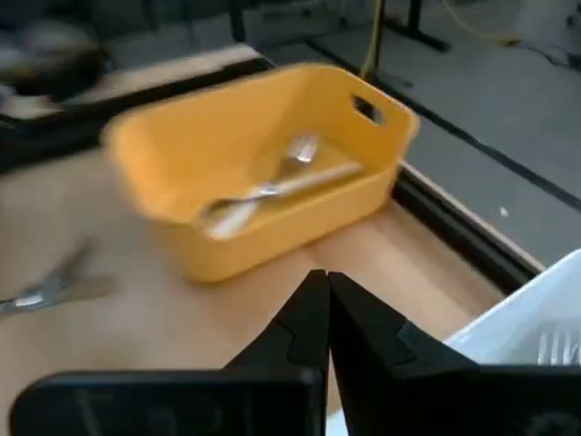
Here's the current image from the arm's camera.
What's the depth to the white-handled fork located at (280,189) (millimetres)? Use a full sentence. From the lens, the white-handled fork located at (280,189) is about 340 mm away.
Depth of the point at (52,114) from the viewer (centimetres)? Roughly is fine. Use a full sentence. In camera coordinates, the point at (52,114) has a depth of 45 cm.
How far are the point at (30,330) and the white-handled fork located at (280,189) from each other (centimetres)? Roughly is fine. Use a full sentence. The distance of the point at (30,330) from the white-handled fork located at (280,189) is about 21 cm.
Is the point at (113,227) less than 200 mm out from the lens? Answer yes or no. No.
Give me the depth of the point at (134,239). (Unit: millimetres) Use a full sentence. Seen from the camera, the point at (134,239) lies at a depth of 319 mm.
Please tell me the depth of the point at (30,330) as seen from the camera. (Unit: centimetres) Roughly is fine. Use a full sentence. The point at (30,330) has a depth from the camera of 26 cm.
